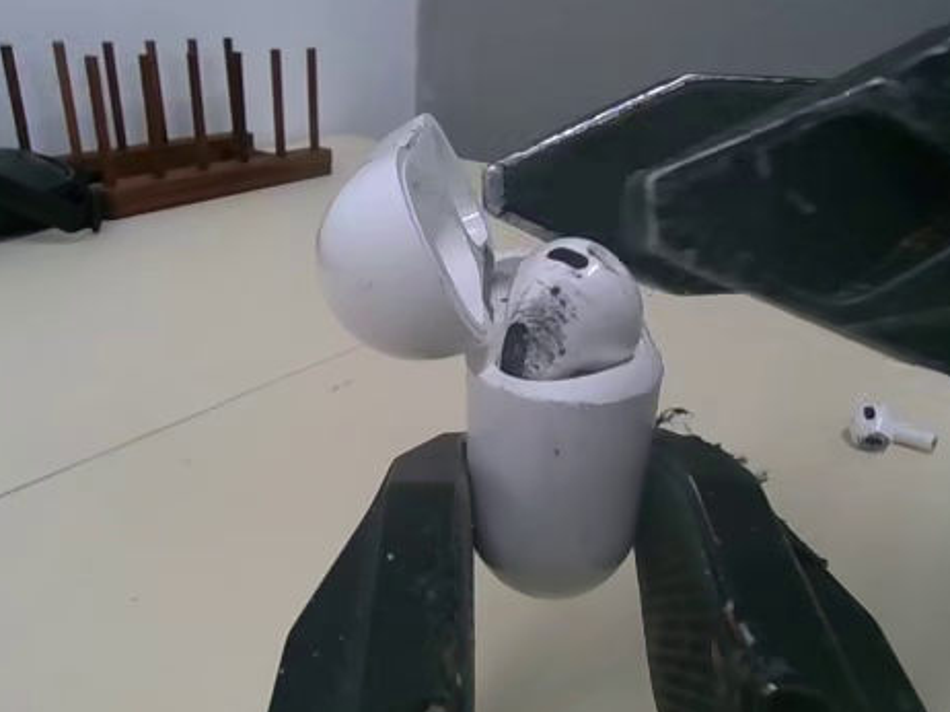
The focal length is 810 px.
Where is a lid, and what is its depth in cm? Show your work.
Position in the image: (402, 237)
Endpoints: (366, 163), (447, 355)
Span in pixels = sqrt((447 - 366)^2 + (355 - 163)^2) = 208 px
True span ≈ 2.0 cm
Depth = focal length * true span / span in pixels = 810 * 2.0 / 208 = 7.8 cm
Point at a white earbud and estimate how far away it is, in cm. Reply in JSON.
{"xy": [872, 429], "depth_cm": 28.4}
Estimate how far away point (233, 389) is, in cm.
30.8
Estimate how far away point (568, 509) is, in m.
0.080
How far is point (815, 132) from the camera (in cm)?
6.9
